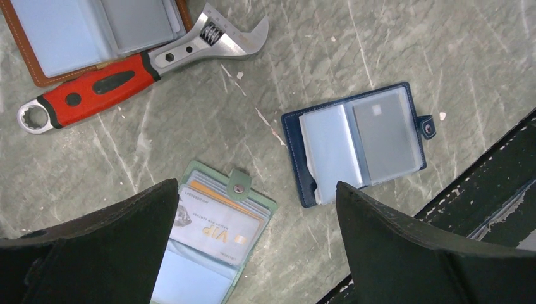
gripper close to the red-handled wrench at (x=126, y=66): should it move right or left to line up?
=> left
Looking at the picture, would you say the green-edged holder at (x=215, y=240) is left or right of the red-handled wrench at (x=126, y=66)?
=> right
